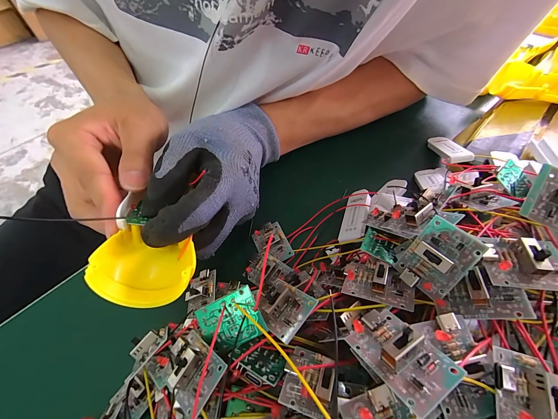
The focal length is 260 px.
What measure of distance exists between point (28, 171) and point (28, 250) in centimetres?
135.0

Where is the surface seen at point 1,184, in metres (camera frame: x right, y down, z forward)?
(-1.343, -0.120, 1.254)

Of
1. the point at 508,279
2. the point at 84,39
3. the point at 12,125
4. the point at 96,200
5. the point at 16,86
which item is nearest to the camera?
the point at 508,279

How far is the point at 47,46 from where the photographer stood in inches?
79.61

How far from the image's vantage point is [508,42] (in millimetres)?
212

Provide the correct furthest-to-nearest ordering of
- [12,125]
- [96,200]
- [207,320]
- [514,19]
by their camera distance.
[12,125] > [514,19] > [96,200] > [207,320]

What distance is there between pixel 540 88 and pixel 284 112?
27.6 centimetres

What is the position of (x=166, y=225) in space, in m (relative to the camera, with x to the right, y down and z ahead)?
(-0.063, 0.009, 0.144)

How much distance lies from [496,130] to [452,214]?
204 millimetres

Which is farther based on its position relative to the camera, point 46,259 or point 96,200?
point 46,259

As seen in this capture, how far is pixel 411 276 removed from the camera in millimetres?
132

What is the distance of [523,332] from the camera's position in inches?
4.47

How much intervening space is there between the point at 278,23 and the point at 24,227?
0.435 metres

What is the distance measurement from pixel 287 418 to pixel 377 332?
56 millimetres

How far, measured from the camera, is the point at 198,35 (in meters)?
0.214

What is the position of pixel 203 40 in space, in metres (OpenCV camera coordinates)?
(-0.063, -0.140, 0.214)

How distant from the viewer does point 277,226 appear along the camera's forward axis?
0.227 metres

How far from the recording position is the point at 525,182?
6.63 inches

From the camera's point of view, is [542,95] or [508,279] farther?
[542,95]

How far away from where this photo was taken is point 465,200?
0.535ft

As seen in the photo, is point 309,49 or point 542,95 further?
point 542,95

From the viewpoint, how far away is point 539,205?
135 millimetres

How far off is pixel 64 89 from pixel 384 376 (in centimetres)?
234.9
